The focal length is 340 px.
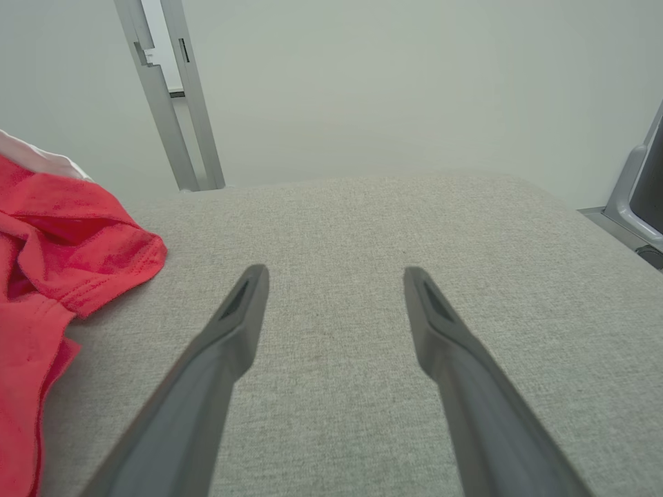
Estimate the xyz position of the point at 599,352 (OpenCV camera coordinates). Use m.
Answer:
(0.152, 0.059, 0.193)

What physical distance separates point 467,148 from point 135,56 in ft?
2.14

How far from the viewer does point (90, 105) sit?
0.58 meters

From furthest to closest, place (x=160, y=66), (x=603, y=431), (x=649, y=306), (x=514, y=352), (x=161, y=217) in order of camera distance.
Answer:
1. (x=160, y=66)
2. (x=161, y=217)
3. (x=649, y=306)
4. (x=514, y=352)
5. (x=603, y=431)

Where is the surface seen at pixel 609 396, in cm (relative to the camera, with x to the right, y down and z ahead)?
(14.1, 7.5, 17.2)

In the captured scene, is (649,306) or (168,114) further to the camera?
(168,114)

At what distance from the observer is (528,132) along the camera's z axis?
0.73m

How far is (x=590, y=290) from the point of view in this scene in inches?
9.26

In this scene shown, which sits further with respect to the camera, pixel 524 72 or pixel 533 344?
pixel 524 72

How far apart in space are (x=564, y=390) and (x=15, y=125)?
2.788ft

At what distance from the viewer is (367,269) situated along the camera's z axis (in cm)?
25.2

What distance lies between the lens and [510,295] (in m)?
0.23

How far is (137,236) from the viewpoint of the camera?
25.3cm

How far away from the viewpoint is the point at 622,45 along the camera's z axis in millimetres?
653

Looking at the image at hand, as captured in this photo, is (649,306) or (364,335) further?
(649,306)

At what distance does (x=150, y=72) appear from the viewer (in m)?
0.56

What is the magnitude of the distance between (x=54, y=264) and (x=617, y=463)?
334 mm

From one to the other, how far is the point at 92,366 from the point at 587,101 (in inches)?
36.83

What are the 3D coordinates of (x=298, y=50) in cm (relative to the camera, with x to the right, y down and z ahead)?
(-5.6, -33.5, 56.8)

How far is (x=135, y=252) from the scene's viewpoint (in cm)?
25.3

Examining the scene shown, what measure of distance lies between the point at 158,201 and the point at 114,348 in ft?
0.72

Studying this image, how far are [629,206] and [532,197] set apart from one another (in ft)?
2.56

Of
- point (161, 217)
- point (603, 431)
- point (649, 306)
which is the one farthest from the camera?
point (161, 217)
